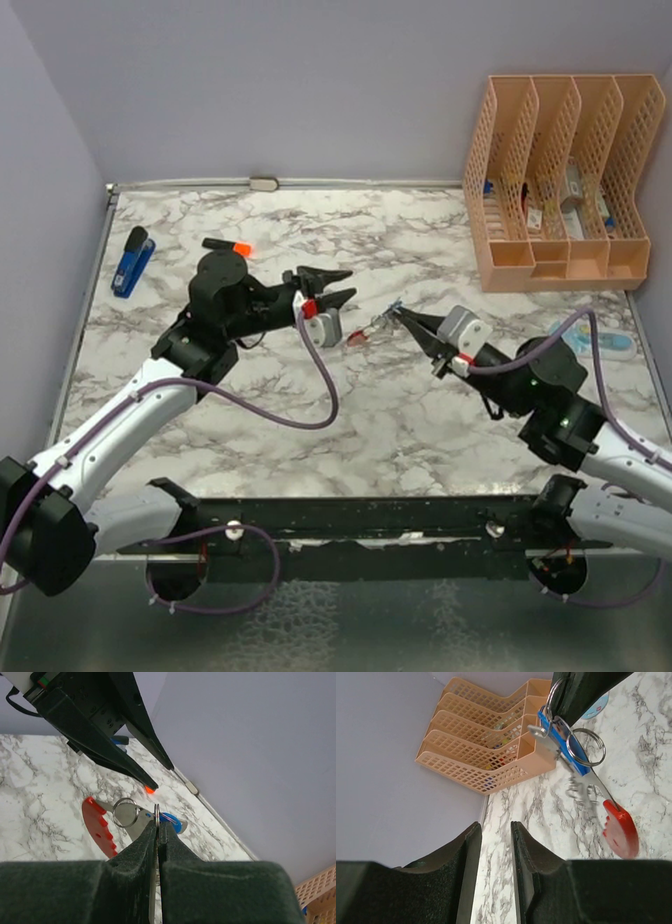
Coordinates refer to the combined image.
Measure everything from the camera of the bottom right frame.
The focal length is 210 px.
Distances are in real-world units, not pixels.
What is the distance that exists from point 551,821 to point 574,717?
39.3cm

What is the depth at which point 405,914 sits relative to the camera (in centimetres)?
4.5

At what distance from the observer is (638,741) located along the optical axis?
16.03 inches

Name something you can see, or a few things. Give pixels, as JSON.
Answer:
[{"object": "keyring", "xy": [620, 829]}, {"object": "round split ring", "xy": [585, 747]}]

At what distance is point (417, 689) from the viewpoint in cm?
68.7

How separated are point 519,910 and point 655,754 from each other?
41.1 cm

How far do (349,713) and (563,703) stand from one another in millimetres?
643

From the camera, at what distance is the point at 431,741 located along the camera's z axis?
2.126 feet

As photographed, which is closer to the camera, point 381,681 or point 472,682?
point 381,681

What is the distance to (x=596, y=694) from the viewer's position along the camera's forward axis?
0.388 feet

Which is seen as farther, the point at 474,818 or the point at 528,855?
the point at 474,818

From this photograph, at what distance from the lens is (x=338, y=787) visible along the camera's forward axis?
494mm

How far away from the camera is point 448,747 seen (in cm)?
66.4

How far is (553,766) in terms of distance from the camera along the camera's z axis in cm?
55.1

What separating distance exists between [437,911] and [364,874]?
0.120 feet

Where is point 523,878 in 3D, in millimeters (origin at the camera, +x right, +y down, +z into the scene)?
(6, 27, 72)

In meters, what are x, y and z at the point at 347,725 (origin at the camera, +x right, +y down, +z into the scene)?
(-0.414, -0.197, 0.532)

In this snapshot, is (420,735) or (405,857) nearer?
(405,857)
